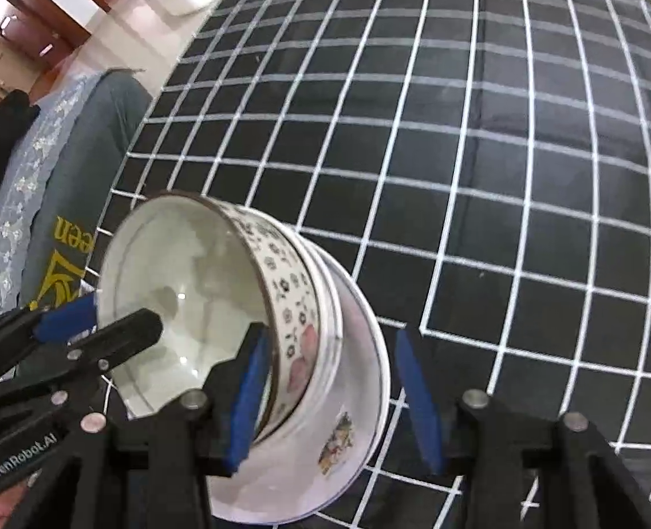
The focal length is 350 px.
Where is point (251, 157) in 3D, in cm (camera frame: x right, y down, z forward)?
(-6.4, -9.1, 28.6)

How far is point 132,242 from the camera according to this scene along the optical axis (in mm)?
142

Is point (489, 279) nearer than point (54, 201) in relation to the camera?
Yes

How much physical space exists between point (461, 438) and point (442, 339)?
137 millimetres

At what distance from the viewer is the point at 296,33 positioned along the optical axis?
312 millimetres

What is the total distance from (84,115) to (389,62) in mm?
558

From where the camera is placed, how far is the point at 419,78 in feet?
0.81

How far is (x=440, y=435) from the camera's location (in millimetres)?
71

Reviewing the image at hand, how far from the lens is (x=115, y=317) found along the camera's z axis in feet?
0.49

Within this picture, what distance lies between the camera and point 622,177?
176 mm

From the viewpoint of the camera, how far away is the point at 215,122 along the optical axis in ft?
1.03

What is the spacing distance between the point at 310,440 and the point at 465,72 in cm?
28.7

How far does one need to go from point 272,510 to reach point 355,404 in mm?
80

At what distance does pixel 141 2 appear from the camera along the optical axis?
1.61 m

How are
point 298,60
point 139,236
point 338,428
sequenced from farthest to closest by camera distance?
point 298,60 > point 338,428 > point 139,236

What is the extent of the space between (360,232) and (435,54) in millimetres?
172

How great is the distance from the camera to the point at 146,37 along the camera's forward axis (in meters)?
1.34

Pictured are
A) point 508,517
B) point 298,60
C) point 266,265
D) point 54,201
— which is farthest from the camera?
point 54,201

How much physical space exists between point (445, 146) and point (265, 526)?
30.7 centimetres

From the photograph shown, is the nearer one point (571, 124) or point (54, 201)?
point (571, 124)

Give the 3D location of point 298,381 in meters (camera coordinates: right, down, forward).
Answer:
(-0.010, 0.043, 0.123)

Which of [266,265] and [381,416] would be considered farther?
[381,416]

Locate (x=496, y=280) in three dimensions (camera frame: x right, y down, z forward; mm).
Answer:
(105, 11, 198)
